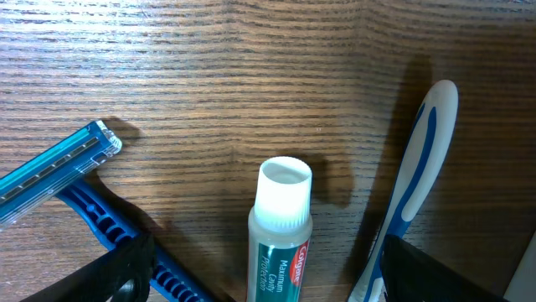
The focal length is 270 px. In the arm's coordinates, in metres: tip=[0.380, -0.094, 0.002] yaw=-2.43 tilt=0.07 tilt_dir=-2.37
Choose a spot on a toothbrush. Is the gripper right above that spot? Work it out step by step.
Toothbrush: at (430, 135)
Going straight down, the gripper lands at: (266, 247)
Error right in the image ≈ 0.051 m
Error up in the image ≈ 0.041 m
Image right, in the arm's axes = (cos(yaw), sin(yaw)) = (cos(-2.43), sin(-2.43)) = (-0.757, -0.653)
Image up, in the arm's axes = (-sin(yaw), cos(yaw)) = (0.653, -0.757)
Move = error right · image right + error up · image up = 0.051 · (-0.757, -0.653) + 0.041 · (0.653, -0.757) = (-0.012, -0.064) m
Goal = tip + move = (0.380, -0.094) + (-0.012, -0.064) = (0.368, -0.158) m
Length of the move = √((-0.012)² + (-0.064)²) = 0.065 m
Lined up (within 0.02 m)? 0.065 ≥ 0.02, so no
